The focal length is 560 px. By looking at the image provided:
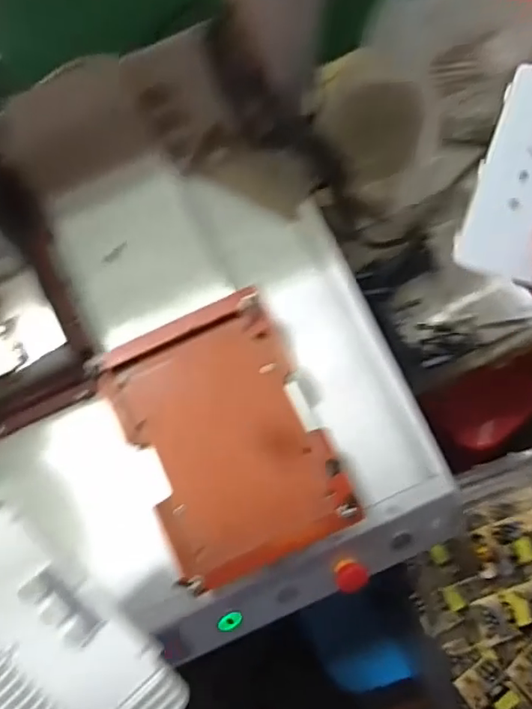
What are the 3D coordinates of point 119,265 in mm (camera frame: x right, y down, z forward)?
(-137, -79, 532)

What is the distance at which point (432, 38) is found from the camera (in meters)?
0.774

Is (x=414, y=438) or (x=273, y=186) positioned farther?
(x=273, y=186)

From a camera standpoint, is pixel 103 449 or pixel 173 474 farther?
pixel 103 449

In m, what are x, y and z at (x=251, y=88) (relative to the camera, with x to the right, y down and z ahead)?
(-0.017, -0.249, 0.586)

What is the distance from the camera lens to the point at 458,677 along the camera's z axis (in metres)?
0.658

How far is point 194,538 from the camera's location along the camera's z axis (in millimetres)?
452

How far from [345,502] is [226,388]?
0.141 m

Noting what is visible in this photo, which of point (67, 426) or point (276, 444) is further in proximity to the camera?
point (67, 426)

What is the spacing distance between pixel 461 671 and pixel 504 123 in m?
0.615

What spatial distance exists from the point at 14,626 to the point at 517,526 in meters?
0.594

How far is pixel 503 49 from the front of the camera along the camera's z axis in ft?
2.249

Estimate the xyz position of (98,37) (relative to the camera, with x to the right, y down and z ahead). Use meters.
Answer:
(-0.252, -0.460, 0.902)

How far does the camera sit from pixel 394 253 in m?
0.674

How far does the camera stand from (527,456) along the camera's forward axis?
800 millimetres

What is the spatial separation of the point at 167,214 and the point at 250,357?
162 millimetres

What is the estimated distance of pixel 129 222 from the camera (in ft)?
1.790

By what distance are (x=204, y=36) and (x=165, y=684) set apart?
56.9 cm

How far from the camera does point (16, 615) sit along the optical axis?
0.299 metres

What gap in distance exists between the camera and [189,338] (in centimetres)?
49.5

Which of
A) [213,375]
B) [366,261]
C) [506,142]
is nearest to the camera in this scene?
[506,142]

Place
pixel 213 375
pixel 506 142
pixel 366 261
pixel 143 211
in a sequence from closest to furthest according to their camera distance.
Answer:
1. pixel 506 142
2. pixel 213 375
3. pixel 143 211
4. pixel 366 261

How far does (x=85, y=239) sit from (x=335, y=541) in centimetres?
36.3
